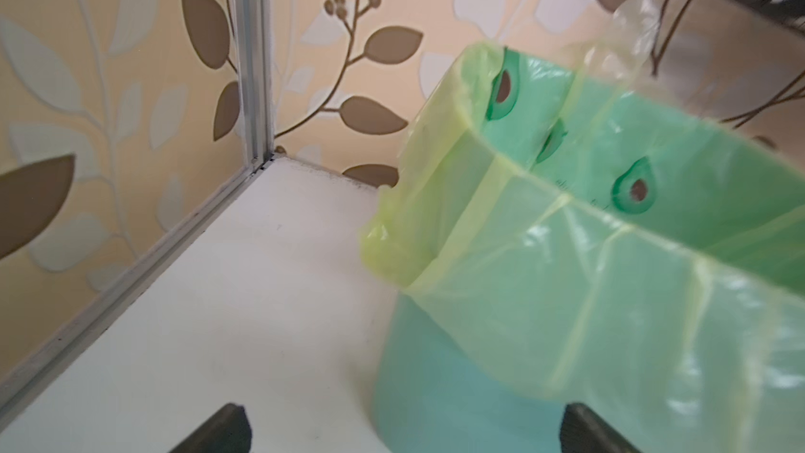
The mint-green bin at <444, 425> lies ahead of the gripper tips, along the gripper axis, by 7.3 cm.
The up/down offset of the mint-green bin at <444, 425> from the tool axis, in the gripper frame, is 10.9 cm down.
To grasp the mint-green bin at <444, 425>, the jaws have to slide right.
